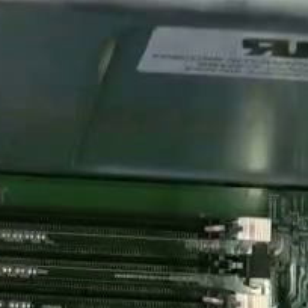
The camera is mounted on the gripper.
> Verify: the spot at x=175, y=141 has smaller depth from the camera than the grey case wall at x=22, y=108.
no
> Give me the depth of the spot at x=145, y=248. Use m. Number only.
0.179
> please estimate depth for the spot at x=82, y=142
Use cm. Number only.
13.3
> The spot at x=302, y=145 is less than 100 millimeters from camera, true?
no
